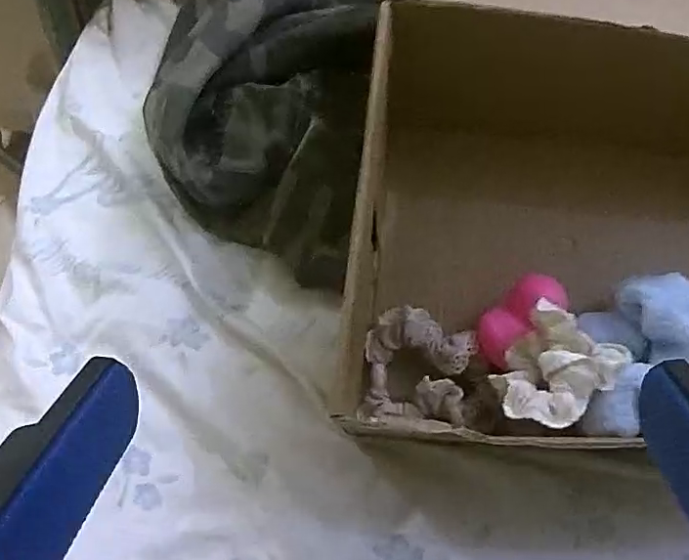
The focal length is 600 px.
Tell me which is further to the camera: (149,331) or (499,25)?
(149,331)

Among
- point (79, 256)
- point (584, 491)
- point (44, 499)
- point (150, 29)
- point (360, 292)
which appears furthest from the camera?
point (150, 29)

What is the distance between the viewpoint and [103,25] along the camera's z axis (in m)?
0.471

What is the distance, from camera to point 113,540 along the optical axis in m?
0.248

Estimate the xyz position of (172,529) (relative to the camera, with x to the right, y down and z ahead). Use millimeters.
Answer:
(-80, 117, 255)

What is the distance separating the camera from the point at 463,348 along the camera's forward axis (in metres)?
0.275

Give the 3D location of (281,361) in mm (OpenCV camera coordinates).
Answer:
(-31, 41, 297)

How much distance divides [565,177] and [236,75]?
7.96 inches

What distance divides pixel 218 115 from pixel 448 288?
16.5 cm

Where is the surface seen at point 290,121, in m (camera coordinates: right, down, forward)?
(-0.030, -0.085, 0.319)

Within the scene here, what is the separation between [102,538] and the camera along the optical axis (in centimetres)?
24.7

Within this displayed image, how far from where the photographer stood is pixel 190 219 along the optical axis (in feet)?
1.120

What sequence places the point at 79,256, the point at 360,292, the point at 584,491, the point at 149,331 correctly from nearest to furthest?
1. the point at 360,292
2. the point at 584,491
3. the point at 149,331
4. the point at 79,256

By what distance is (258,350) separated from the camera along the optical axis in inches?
11.76

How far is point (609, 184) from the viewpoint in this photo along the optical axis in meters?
0.324

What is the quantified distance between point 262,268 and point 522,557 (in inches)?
7.95

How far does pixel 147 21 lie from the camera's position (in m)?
0.459

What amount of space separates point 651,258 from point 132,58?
1.316ft

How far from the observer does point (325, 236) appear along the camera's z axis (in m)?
0.322

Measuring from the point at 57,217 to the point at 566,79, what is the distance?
0.312 m

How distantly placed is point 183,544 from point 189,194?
189 mm

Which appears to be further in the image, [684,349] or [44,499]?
[684,349]
